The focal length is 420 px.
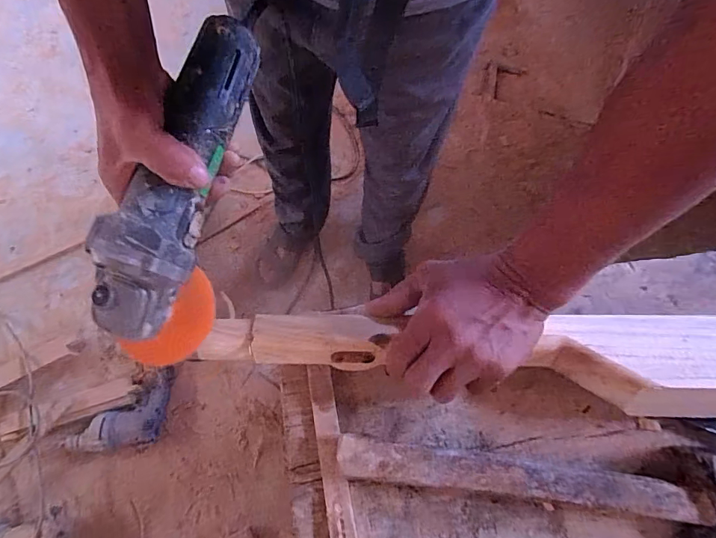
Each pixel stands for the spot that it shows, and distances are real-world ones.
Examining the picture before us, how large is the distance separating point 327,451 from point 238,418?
2.434 ft

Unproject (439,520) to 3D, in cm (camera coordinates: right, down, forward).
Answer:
(6.7, 21.4, 36.5)

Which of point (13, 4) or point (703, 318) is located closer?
point (703, 318)

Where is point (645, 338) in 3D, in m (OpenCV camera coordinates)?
(0.236, 0.058, 0.372)

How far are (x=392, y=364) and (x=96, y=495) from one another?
39.36 inches

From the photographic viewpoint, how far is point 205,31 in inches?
12.67

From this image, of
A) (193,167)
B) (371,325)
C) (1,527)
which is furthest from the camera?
(1,527)

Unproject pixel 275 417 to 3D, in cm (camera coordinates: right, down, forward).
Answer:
(-20.9, 36.8, 102.6)

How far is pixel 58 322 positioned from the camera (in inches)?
42.82

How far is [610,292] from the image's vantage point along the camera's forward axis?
43.3cm

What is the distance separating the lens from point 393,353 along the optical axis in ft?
1.191

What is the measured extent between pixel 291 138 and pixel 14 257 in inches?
37.38

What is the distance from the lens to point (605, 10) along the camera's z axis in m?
1.471

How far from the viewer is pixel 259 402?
103.7 centimetres

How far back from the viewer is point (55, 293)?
1120 millimetres

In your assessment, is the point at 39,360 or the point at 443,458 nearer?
the point at 443,458

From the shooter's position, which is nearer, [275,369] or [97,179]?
[275,369]

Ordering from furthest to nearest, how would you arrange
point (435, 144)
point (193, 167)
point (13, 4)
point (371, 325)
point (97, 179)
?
point (13, 4) > point (97, 179) > point (435, 144) > point (371, 325) > point (193, 167)

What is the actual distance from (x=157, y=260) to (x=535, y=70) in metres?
1.556

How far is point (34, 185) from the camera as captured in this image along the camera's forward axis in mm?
1266

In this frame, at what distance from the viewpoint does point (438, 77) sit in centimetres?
55.9

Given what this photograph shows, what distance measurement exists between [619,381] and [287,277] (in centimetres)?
88.9

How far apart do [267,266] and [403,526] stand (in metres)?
0.854
